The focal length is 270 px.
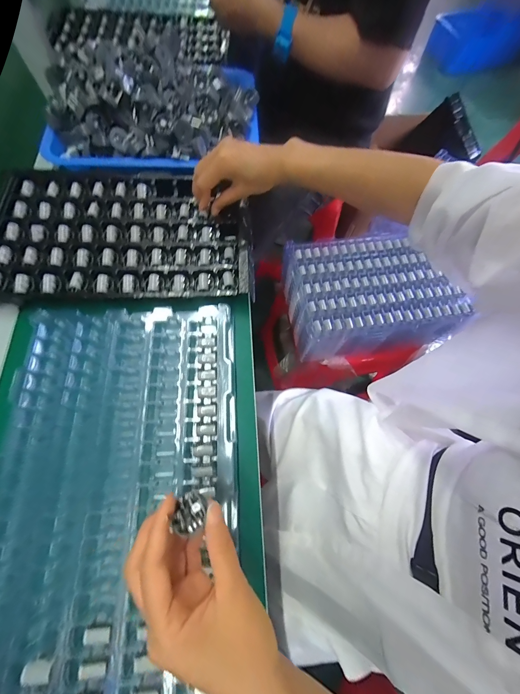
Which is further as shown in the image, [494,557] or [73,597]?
[73,597]

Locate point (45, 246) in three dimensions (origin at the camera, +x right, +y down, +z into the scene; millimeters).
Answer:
(-280, -131, 351)

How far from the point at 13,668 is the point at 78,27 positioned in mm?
972

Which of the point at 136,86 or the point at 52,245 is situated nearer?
the point at 52,245

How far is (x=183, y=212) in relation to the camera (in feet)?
1.252

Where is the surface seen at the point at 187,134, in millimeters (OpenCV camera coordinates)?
(-106, -312, 395)

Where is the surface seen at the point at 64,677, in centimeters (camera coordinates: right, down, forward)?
(-15.7, 26.5, 21.5)

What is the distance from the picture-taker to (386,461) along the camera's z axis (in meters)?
0.365

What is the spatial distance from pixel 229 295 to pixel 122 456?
0.215 m

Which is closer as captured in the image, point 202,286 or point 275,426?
point 202,286

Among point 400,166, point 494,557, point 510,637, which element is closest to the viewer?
point 510,637

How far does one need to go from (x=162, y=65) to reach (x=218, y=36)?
0.940ft

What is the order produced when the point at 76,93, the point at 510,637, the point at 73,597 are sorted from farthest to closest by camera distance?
the point at 76,93 > the point at 73,597 > the point at 510,637

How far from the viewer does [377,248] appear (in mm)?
586

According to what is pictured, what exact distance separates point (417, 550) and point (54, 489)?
1.264 feet

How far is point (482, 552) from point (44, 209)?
58.6 centimetres

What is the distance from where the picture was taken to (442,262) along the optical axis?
0.289 metres

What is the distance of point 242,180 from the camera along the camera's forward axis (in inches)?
13.18

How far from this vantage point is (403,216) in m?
0.319

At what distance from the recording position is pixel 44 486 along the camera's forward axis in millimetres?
265

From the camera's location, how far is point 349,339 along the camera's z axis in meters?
0.500

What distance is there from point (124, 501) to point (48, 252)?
1.050ft

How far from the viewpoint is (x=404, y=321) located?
513mm
